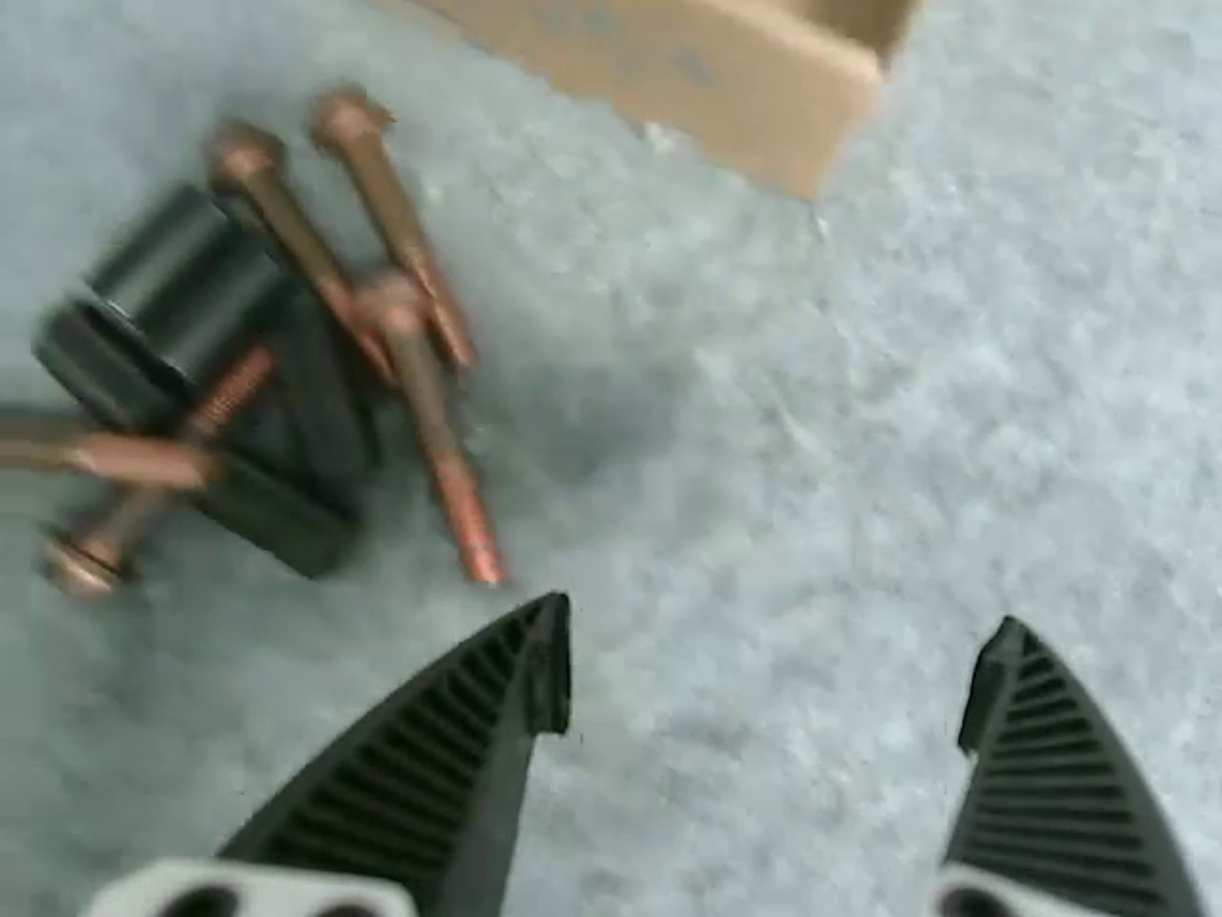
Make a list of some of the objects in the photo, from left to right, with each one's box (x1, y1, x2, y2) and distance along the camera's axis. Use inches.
- copper bolt: [0, 420, 216, 491]; 7.6 in
- black cylinder: [34, 302, 185, 432]; 7.8 in
- copper bolt: [46, 348, 275, 598]; 7.6 in
- black cylinder: [86, 185, 241, 332]; 8.0 in
- black cylinder: [137, 235, 292, 392]; 7.9 in
- black cylinder: [197, 453, 361, 579]; 7.7 in
- copper bolt: [210, 120, 393, 382]; 8.3 in
- black cylinder: [269, 283, 380, 499]; 8.0 in
- copper bolt: [313, 88, 477, 371]; 8.4 in
- copper bolt: [357, 271, 506, 586]; 8.0 in
- cardboard box: [416, 0, 916, 195]; 7.7 in

